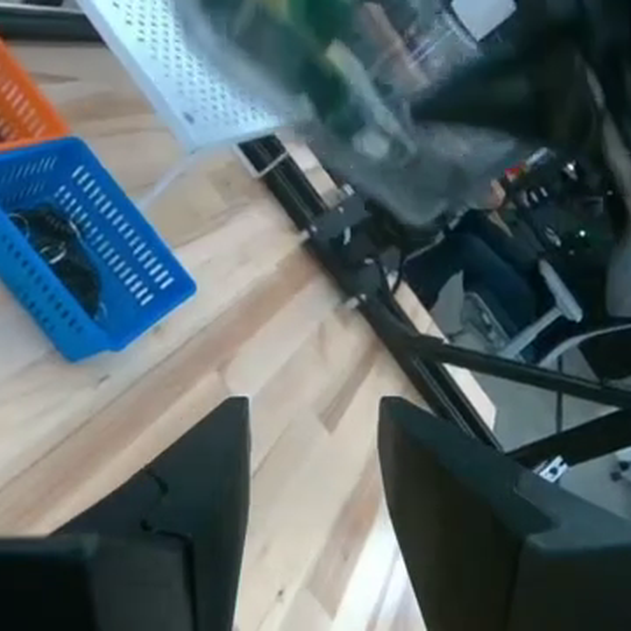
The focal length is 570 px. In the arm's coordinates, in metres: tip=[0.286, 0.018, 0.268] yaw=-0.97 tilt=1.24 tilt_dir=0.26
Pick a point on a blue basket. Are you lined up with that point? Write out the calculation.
Blue basket: pixel (76, 248)
Going straight down, the gripper lands: left of the picture
Error right in the picture ≈ 0.010 m
Error up in the picture ≈ 0.269 m
Picture right, in the arm's axes = (cos(yaw), sin(yaw)) = (cos(-0.97), sin(-0.97)) = (0.565, -0.825)
Picture up, in the arm's axes = (-sin(yaw), cos(yaw)) = (0.825, 0.565)
Move = error right × picture right + error up × picture up = 0.010 × (0.565, -0.825) + 0.269 × (0.825, 0.565) = (0.228, 0.144) m
Target = tip + move = (0.286, 0.018) + (0.228, 0.144) = (0.514, 0.162) m
Distance to move = √(0.228² + 0.144²) = 0.270 m
Lined up (within 0.02 m)? 0.270 ≥ 0.02, so no
